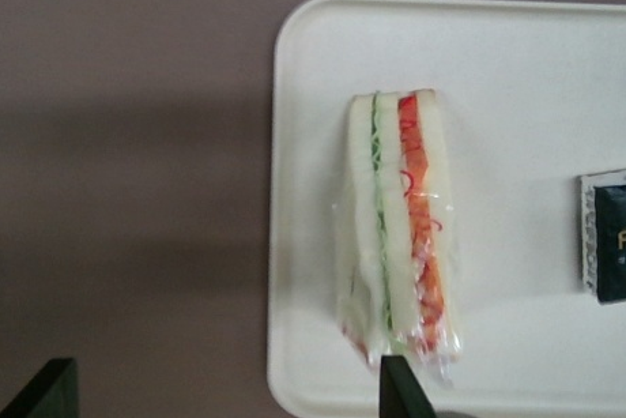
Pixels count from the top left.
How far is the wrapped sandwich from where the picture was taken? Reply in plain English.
From where the picture was taken, the wrapped sandwich is about 253 mm away.
